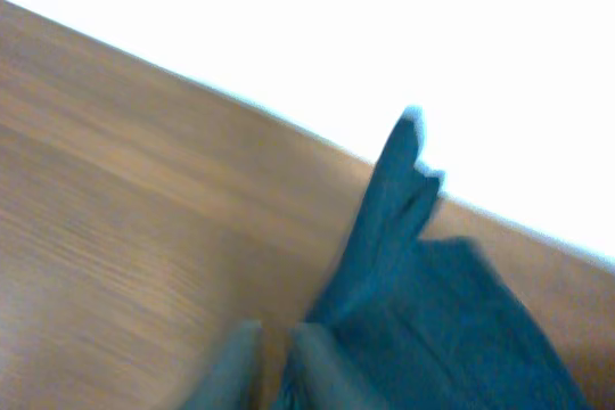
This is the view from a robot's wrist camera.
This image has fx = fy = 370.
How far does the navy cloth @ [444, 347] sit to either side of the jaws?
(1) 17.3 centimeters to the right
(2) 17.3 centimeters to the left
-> 1
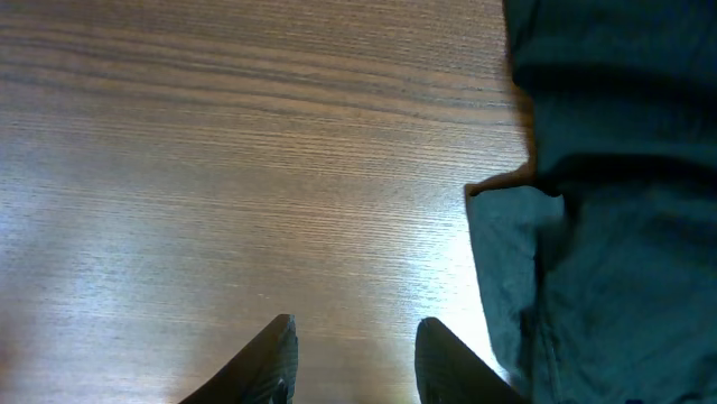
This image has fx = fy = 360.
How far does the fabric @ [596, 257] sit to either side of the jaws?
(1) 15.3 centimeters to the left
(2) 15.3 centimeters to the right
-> 2
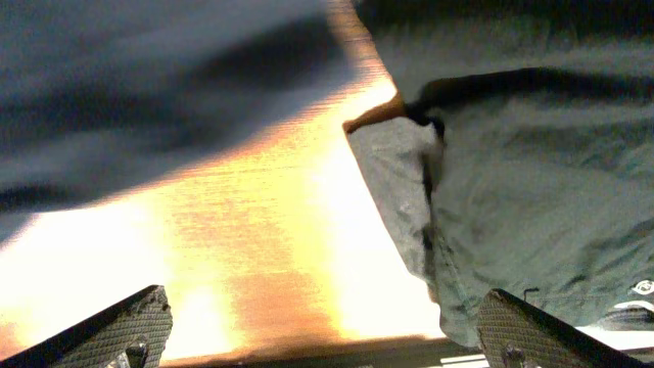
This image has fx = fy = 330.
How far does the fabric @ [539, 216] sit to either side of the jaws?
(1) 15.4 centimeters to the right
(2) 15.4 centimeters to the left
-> 1
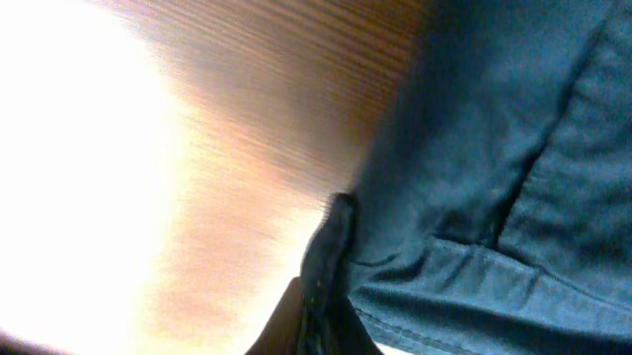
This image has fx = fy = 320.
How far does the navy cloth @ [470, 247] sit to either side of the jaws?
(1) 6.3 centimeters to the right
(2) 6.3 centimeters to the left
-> 1
